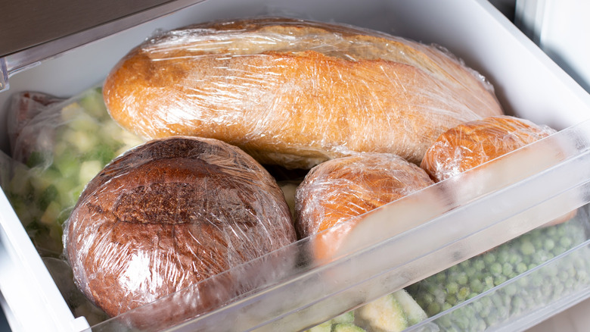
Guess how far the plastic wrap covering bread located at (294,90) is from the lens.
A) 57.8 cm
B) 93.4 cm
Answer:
A) 57.8 cm
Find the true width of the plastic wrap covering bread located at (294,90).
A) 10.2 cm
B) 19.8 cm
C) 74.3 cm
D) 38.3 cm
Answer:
A) 10.2 cm
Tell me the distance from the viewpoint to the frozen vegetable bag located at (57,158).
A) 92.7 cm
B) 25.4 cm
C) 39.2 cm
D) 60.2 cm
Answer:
D) 60.2 cm
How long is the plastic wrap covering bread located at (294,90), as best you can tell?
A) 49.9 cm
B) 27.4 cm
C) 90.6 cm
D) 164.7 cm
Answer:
B) 27.4 cm
